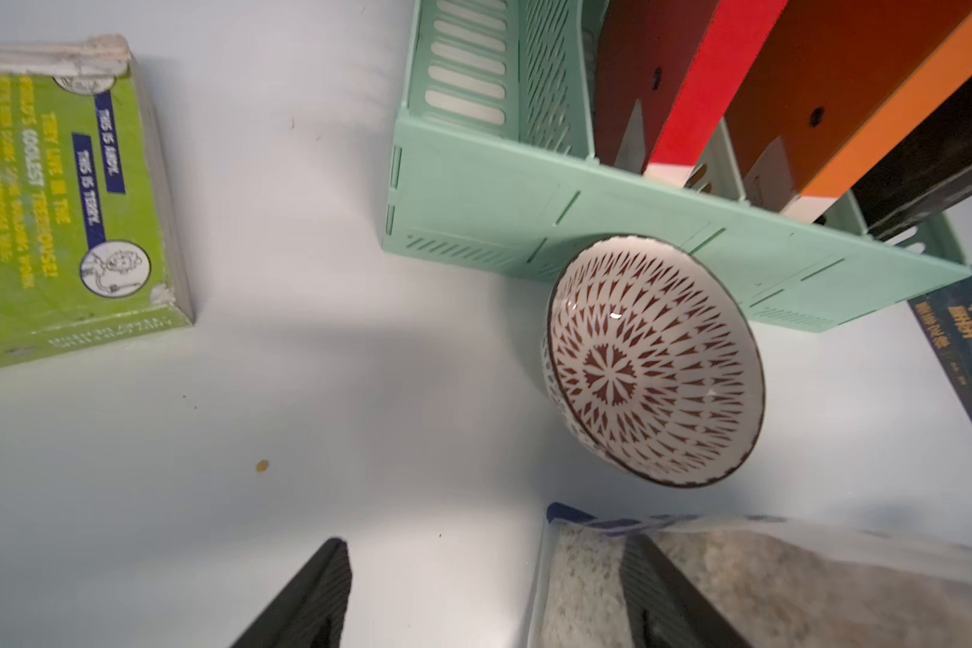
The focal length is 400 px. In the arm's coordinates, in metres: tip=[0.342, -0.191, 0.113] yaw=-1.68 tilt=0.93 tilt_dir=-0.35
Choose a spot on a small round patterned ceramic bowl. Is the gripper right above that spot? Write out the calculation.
Small round patterned ceramic bowl: at (653, 366)
Going straight down, the gripper lands at: (419, 527)
Gap right in the image ≈ 0.125 m
Gap up in the image ≈ 0.075 m
Image right, in the arm's axes = (cos(yaw), sin(yaw)) = (cos(-1.68), sin(-1.68)) = (-0.109, -0.994)
Image up, in the arm's axes = (-sin(yaw), cos(yaw)) = (0.994, -0.109)
Move = gap right * image right + gap up * image up = 0.125 * (-0.109, -0.994) + 0.075 * (0.994, -0.109) = (0.061, -0.132) m
New position = tip + move = (0.342, -0.191) + (0.061, -0.132) = (0.403, -0.323) m
Distance to move = sqrt(0.061^2 + (-0.132)^2) = 0.145 m
Lined up (within 0.02 m)? 0.145 >= 0.02, so no
